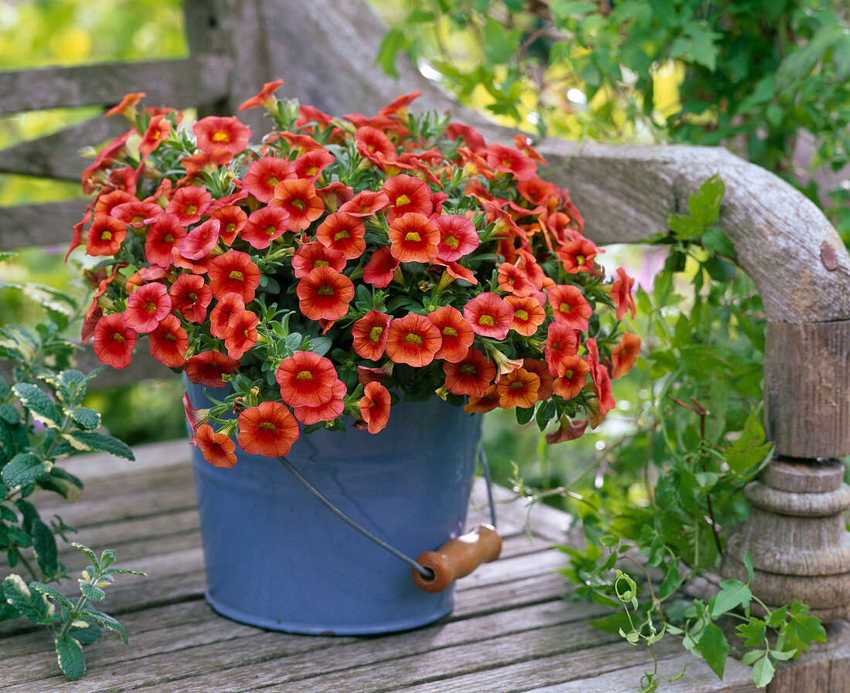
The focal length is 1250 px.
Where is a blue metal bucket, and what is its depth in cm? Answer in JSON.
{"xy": [315, 543], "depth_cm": 94.4}
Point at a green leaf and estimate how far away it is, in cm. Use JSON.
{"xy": [100, 443], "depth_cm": 94.3}
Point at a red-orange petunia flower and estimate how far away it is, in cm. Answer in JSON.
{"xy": [266, 429], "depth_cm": 84.2}
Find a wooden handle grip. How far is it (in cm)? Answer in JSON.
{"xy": [458, 558], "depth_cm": 96.4}
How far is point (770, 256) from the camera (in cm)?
94.4
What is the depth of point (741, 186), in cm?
97.7
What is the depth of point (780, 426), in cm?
94.0
